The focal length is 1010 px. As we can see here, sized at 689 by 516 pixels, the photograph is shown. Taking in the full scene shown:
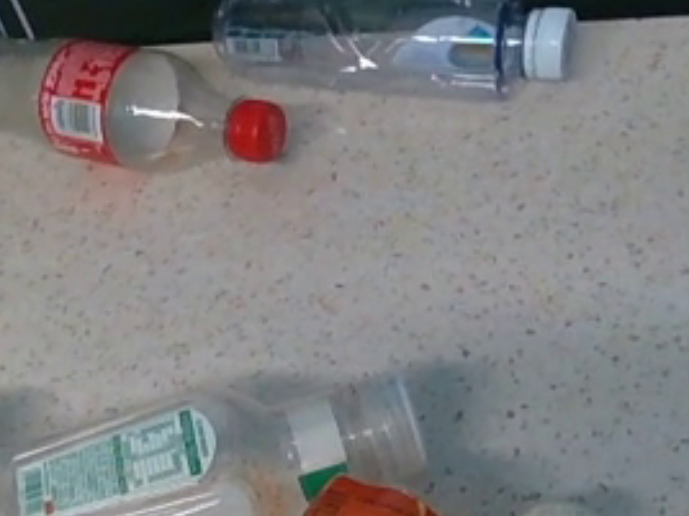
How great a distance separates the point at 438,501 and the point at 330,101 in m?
0.252

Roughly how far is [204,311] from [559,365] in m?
0.165

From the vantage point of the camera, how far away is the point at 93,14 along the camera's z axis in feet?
2.065

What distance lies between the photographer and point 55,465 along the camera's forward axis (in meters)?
0.360

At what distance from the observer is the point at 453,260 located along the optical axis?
0.469 meters

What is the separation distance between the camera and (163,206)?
531 mm

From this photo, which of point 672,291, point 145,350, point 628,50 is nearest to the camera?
point 672,291

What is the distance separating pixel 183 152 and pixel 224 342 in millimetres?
121

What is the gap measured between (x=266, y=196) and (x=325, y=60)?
0.078 m

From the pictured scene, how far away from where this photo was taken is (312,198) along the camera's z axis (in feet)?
1.686

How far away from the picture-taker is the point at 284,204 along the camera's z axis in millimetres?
515

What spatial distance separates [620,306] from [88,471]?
229 millimetres

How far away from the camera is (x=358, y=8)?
529 millimetres

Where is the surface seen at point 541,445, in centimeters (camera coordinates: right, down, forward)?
(7.6, 7.4, 39.7)

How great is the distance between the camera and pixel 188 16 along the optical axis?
2.031 feet

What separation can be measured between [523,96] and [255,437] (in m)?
0.254

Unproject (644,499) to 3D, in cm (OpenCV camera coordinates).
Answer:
(10.9, 8.9, 37.4)

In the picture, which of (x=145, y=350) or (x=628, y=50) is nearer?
(x=145, y=350)

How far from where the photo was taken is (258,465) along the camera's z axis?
1.173 feet

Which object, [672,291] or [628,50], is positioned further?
[628,50]

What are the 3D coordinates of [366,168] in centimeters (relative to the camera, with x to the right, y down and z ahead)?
(0.9, -4.3, 52.1)

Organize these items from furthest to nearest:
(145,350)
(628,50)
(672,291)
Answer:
(628,50), (145,350), (672,291)
